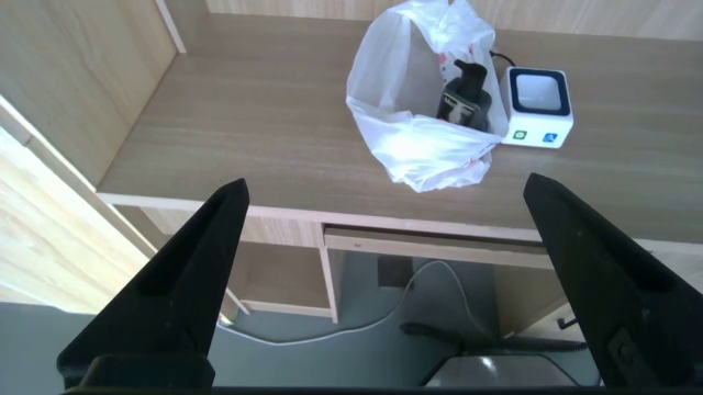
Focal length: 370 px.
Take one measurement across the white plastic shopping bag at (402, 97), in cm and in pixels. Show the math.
Real span ≈ 21.6 cm
Endpoints: (349, 105), (498, 84)
Apparent span = √((498 − 349)² + (105 − 84)²) = 150 px
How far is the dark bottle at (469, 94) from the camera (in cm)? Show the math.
Real span ≈ 6.2 cm
Endpoints: (444, 89), (491, 100)
Apparent span = √((491 − 444)² + (100 − 89)²) = 48 px
Distance from the camera = focal length × real span / apparent span = 370 × 6.2 / 48 = 47.8 cm
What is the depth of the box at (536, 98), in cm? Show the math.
Real span ≈ 11.9 cm
Endpoints: (536, 69), (536, 146)
Apparent span = 146 − 69 = 77 px
Distance from the camera = focal length × real span / apparent span = 370 × 11.9 / 77 = 57.2 cm
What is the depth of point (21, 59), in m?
0.39
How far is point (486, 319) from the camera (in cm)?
107.4
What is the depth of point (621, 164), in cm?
54.5
